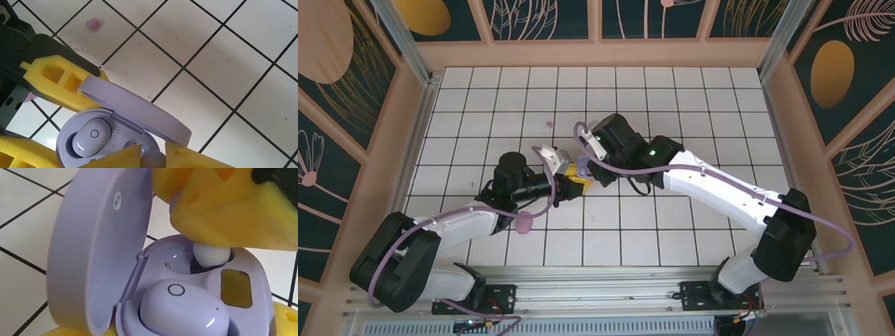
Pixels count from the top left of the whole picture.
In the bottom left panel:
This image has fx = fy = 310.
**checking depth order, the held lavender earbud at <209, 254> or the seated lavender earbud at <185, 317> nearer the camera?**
seated lavender earbud

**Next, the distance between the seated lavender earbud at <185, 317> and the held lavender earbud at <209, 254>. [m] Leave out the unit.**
0.028

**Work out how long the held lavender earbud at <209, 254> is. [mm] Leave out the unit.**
11

